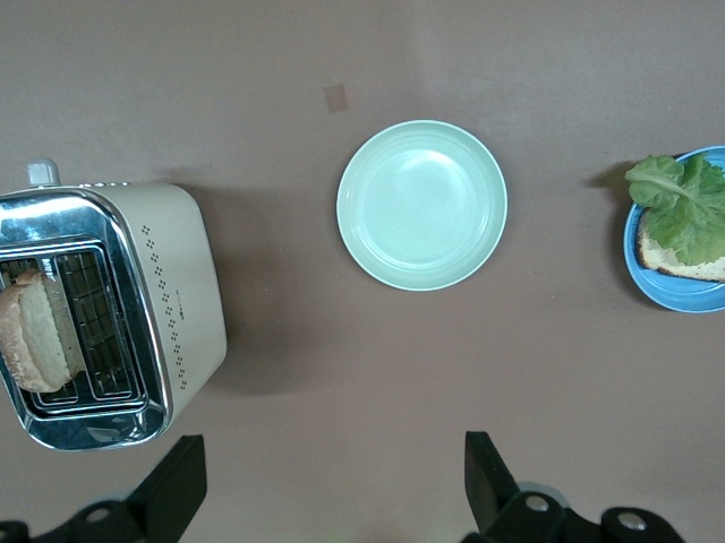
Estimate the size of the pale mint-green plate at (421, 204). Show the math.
Real size ≈ 20.2 cm
Edge pixels: (421, 120), (421, 291)
Apparent size = 291 - 120 = 171 px
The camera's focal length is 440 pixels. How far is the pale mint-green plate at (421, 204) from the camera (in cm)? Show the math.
Distance = focal length × real size / apparent size = 440 × 20.2 / 171 = 52.0 cm
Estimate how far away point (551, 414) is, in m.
0.598
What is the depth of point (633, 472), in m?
0.614
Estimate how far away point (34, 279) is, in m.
0.373
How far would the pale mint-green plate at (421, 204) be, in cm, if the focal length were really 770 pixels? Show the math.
Distance = focal length × real size / apparent size = 770 × 20.2 / 171 = 91.0 cm
